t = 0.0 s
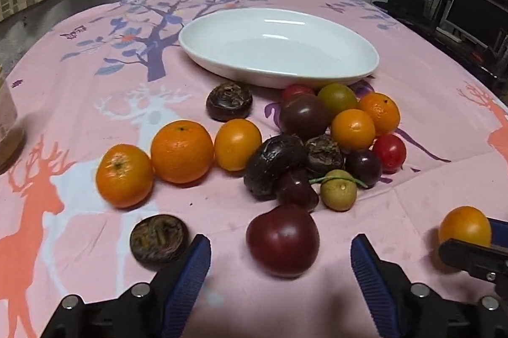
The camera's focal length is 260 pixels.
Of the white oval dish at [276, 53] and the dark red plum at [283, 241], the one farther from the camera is the white oval dish.
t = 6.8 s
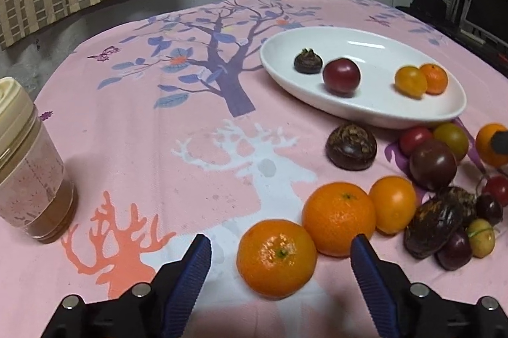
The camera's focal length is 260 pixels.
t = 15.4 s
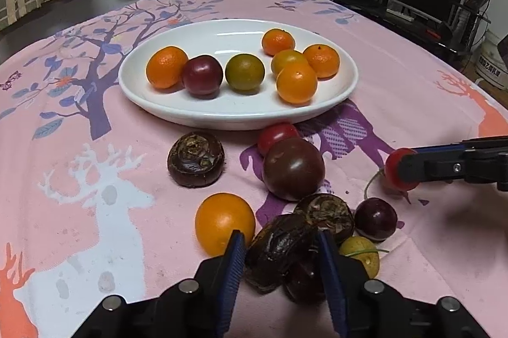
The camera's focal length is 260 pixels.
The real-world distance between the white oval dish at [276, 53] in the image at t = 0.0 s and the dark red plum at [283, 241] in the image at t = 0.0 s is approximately 0.27 m.
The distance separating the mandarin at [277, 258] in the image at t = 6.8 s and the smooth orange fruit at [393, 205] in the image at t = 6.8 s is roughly 0.08 m.
